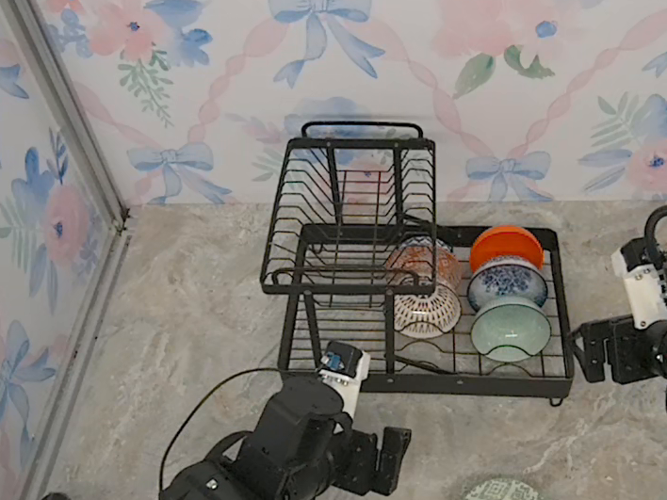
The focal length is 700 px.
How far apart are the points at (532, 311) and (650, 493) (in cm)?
28.0
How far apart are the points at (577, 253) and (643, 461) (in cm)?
37.4
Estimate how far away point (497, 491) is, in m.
0.87
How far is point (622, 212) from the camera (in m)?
1.24
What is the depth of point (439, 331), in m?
1.05
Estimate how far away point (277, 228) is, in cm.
89.0
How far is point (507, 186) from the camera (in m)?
1.24
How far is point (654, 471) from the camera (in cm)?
93.2
